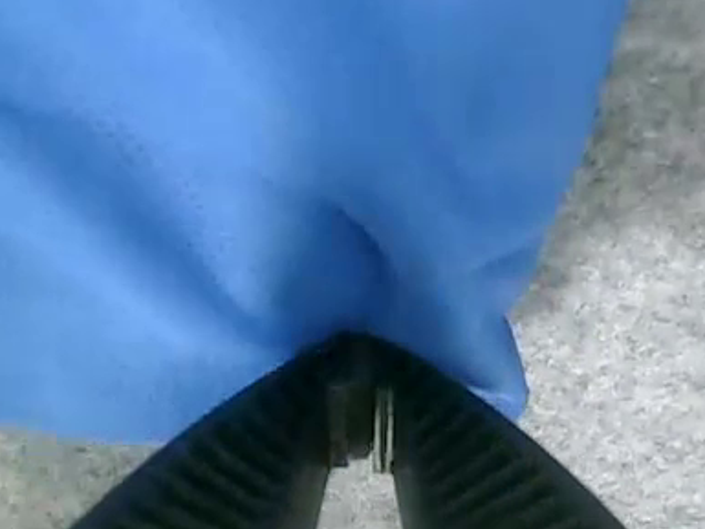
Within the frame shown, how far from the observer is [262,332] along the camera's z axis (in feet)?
0.451

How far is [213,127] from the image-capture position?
0.386 ft

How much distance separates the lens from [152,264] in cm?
13.2

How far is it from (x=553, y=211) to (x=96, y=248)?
0.071 m

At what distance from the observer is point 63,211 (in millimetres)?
127

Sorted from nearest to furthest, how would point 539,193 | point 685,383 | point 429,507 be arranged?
1. point 429,507
2. point 539,193
3. point 685,383

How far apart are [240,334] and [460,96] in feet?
0.180

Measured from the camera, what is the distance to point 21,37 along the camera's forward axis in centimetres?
11.3

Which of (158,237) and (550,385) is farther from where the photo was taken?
(550,385)

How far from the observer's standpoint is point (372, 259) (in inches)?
5.09

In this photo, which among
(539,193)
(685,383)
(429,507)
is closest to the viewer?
(429,507)

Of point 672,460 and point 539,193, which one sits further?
point 672,460

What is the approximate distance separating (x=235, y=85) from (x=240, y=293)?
0.036 m

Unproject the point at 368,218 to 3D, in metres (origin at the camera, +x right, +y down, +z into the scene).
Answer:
(0.002, -0.007, 0.124)

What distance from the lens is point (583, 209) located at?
130mm

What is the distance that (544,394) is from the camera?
0.156 m

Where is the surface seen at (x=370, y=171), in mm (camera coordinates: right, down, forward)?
(3, -13, 119)

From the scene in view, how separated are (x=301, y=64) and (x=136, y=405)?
0.072 meters

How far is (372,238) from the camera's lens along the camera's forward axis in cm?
12.7

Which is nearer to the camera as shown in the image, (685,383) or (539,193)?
(539,193)

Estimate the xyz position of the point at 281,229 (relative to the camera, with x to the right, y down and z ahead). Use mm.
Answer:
(-11, -5, 126)

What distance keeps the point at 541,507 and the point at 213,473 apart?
0.038 metres
